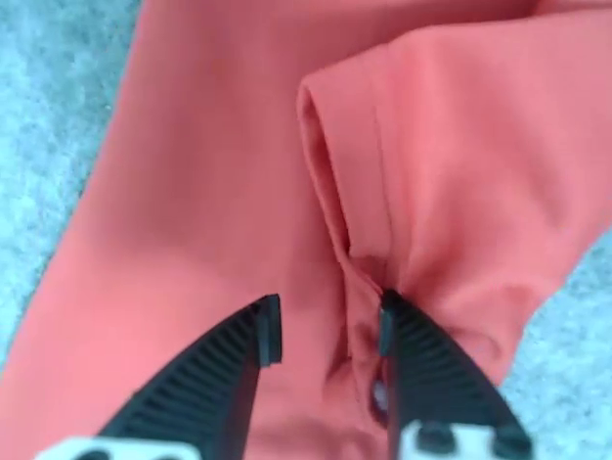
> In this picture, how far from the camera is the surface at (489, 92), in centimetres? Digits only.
10.4
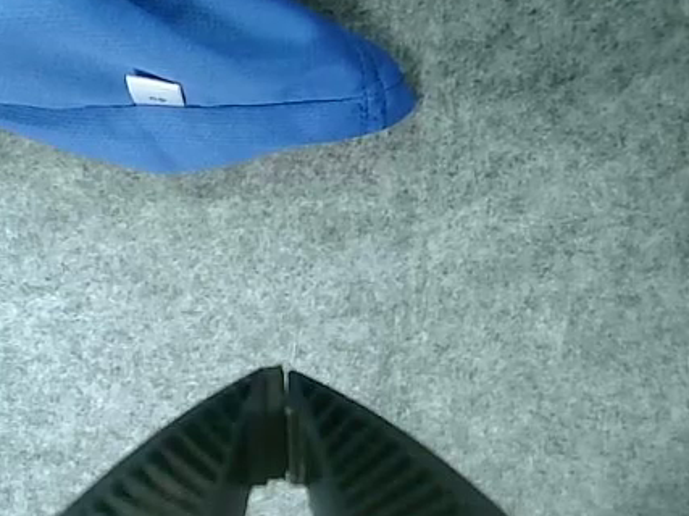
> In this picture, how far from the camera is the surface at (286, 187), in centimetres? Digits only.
22.9
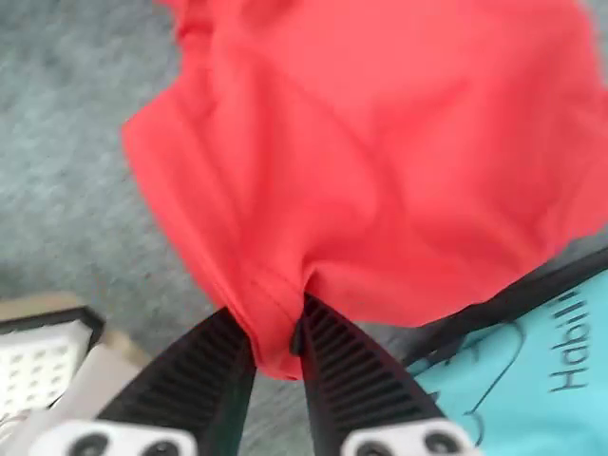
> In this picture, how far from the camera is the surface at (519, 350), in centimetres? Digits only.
20.9
